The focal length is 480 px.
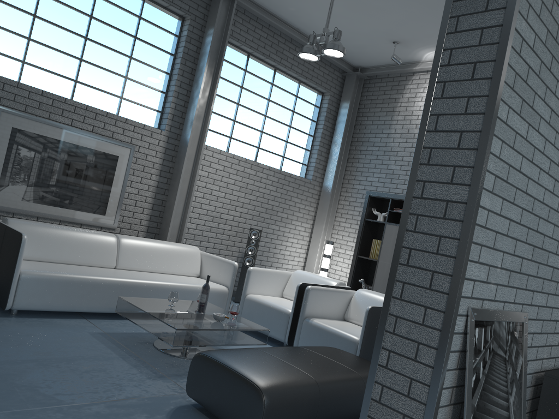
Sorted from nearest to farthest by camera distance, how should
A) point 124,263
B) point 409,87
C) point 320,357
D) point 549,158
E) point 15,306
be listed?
point 549,158 → point 320,357 → point 15,306 → point 124,263 → point 409,87

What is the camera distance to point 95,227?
5.57m

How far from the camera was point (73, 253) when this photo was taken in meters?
4.61

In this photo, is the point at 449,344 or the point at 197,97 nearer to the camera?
the point at 449,344

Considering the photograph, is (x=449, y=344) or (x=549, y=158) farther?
(x=549, y=158)

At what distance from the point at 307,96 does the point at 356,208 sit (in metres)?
2.01

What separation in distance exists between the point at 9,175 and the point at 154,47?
7.65 ft

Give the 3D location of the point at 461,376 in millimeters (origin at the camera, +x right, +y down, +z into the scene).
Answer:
(737, 675, 1961)

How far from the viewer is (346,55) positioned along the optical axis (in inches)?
299

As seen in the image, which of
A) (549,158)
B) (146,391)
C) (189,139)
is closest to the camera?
(549,158)

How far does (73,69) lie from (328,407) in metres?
4.55

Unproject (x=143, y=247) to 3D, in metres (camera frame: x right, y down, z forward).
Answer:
(-1.45, 0.41, 5.17)

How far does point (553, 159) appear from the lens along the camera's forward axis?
2.39m

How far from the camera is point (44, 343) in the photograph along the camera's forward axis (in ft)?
11.0

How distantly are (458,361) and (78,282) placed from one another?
3.25 metres

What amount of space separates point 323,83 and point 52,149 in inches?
173

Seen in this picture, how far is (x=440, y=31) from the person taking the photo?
6.87 ft

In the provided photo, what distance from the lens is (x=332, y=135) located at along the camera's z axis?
818 cm

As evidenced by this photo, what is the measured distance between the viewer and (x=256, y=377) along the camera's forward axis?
99.6 inches

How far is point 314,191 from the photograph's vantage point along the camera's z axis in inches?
316

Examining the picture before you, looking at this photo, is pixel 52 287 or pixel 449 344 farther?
pixel 52 287

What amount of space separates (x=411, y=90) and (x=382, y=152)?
1.04m

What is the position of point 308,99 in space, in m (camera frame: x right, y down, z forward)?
(0.48, -1.81, 7.97)
